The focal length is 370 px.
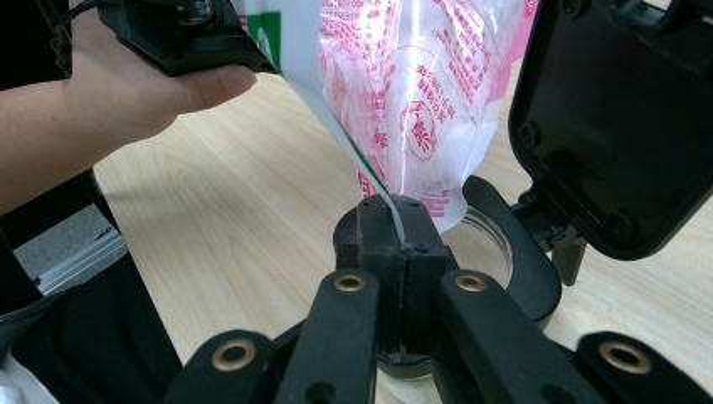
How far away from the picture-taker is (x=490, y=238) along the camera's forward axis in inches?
5.88

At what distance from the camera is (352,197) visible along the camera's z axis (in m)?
0.28

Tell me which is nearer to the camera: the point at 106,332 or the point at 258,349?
the point at 258,349

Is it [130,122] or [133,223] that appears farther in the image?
[133,223]

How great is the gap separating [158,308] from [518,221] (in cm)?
23.8

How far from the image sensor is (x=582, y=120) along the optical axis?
0.383ft

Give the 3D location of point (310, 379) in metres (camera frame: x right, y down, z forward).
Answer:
(-0.006, 0.024, 0.050)

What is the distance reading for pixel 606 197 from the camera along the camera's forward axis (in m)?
0.11

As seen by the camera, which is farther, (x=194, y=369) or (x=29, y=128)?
(x=29, y=128)

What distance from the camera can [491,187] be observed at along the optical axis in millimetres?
153

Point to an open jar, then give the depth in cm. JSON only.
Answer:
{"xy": [483, 244], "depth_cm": 15.1}

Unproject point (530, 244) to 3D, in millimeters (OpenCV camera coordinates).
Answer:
(65, 16, 135)

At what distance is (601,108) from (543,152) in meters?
0.03

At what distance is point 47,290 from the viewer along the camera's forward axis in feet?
3.92

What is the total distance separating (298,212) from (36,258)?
5.021ft

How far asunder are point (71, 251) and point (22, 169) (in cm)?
135.1

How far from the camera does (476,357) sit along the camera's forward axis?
57mm

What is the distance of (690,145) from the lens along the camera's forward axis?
85 mm
